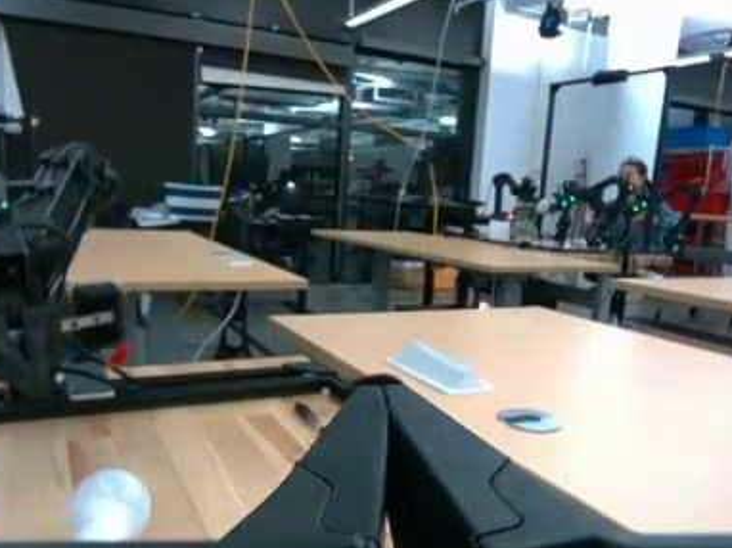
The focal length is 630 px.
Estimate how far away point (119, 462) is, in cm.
59.8
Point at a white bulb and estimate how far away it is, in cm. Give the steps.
Location: (114, 504)
Edges: (71, 505), (150, 505)
Apparent size = 150 - 71 = 79 px
Real size ≈ 5.6 cm
Depth = focal length · real size / apparent size = 630 · 5.6 / 79 = 44.7 cm
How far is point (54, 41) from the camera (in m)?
4.008
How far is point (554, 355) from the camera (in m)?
1.107
